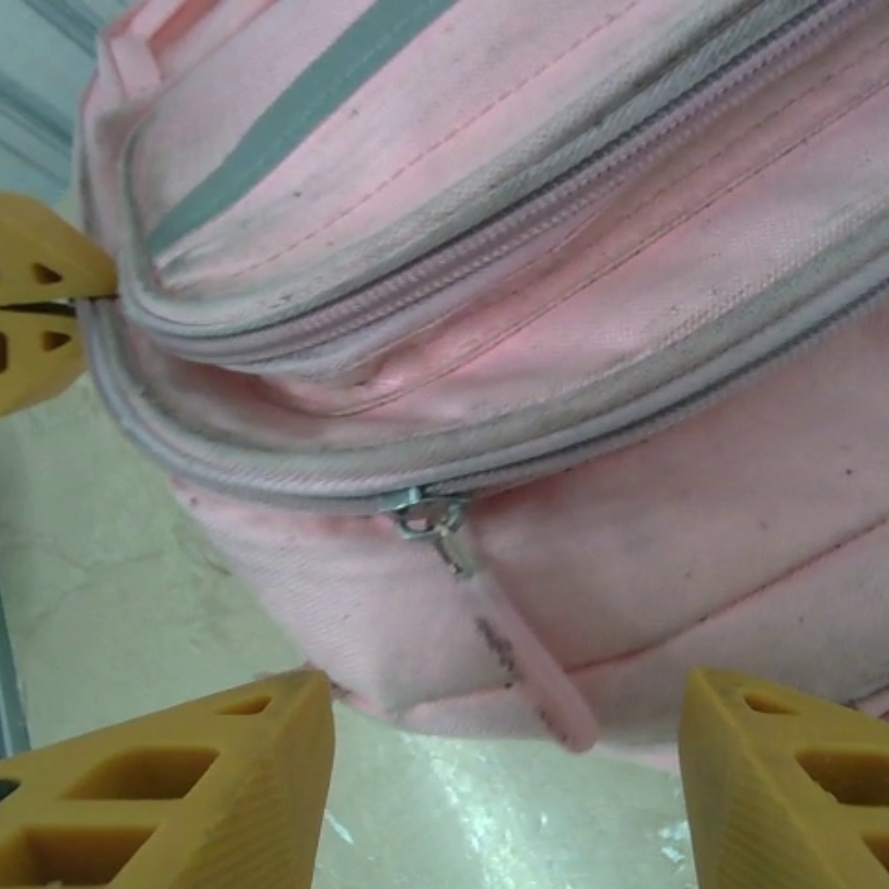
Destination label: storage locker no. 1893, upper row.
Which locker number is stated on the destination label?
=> The label states locker number 1893.
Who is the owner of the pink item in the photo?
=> The photo does not show who owns the pink item.
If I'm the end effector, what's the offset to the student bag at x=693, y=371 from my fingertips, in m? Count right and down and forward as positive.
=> (0.025, -0.036, 0.024)
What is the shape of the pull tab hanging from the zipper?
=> The pull tab is a long, narrow strip with a rounded end.
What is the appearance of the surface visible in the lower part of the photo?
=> A pale, shiny, worn surface
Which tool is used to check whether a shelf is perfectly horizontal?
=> A spirit level
